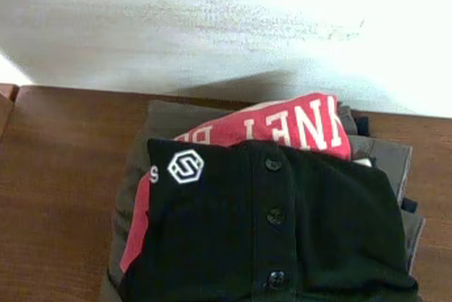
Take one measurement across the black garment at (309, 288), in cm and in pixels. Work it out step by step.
Actual size: about 20.2 cm
Edge pixels: (121, 288), (417, 288)
Size in the image = 417 - 121 = 296 px
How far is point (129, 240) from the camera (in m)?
0.33
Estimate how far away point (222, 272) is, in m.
0.27
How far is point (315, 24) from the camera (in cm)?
36.0
